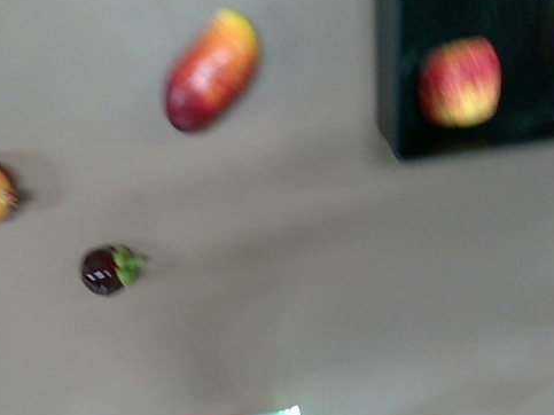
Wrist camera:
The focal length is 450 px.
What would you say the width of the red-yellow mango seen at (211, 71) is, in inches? approx. 2.6 in
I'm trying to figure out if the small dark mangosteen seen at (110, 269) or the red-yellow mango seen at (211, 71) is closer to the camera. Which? the red-yellow mango
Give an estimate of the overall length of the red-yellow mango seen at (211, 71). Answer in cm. approx. 11.6 cm
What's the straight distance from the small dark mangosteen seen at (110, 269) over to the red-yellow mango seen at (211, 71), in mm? approx. 244 mm
